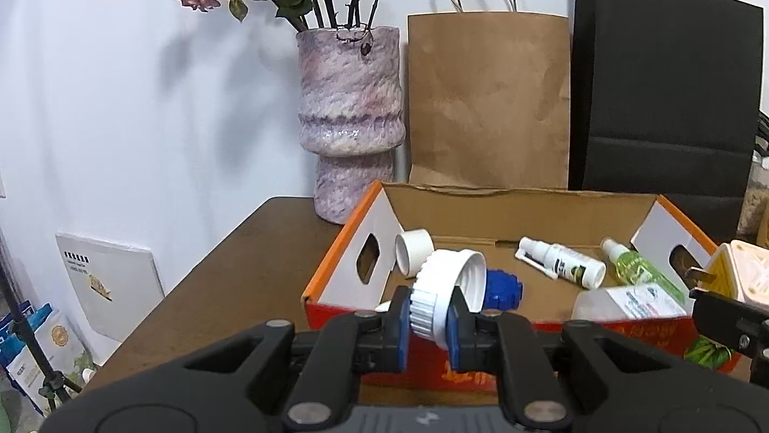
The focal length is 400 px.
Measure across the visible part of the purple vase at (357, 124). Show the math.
True size ≈ 12.5 cm
Endpoints: (301, 127), (403, 123)
Size in pixels = √((403 - 301)² + (127 - 123)²) = 102 px
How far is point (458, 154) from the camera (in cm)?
50.9
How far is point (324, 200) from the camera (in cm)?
50.5
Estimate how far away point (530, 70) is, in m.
0.464
